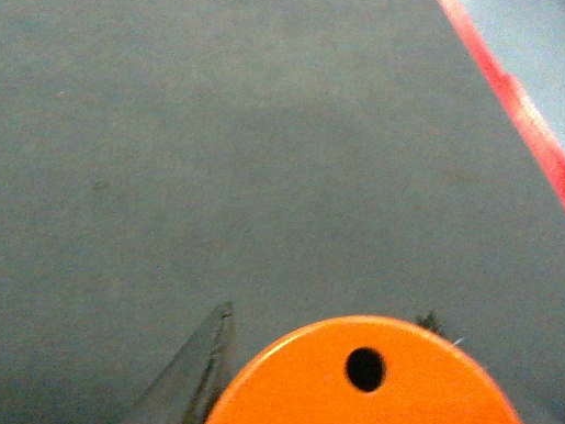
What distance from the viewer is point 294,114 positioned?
1.323 feet

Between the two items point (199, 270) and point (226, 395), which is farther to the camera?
point (199, 270)

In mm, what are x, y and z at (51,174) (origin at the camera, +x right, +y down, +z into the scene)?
(-165, -27, 309)

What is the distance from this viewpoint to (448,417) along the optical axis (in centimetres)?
6.1

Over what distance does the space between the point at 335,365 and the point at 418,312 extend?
0.245 metres

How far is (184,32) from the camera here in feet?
1.527

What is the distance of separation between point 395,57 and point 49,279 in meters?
0.430

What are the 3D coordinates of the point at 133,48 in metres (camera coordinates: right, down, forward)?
(-0.146, -0.160, 0.428)

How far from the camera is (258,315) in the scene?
26.9cm

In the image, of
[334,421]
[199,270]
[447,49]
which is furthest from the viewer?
[447,49]

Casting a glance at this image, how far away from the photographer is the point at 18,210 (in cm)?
28.7

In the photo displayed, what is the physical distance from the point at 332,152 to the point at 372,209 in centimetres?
6.7

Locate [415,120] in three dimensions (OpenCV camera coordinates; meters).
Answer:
(0.130, -0.090, 0.433)

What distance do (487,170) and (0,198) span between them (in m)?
0.391

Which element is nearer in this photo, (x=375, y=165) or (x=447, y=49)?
(x=375, y=165)

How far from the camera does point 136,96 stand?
381mm

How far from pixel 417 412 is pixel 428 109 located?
43.1cm

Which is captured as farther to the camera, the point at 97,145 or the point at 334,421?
the point at 97,145

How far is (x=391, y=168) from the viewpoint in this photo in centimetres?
37.8

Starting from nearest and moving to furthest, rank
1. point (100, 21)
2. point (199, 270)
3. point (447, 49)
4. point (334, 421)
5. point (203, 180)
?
point (334, 421) → point (199, 270) → point (203, 180) → point (100, 21) → point (447, 49)

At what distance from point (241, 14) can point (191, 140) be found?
23.7 cm

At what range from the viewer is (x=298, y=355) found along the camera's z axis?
6.4cm

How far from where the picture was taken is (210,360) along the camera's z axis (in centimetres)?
7.5
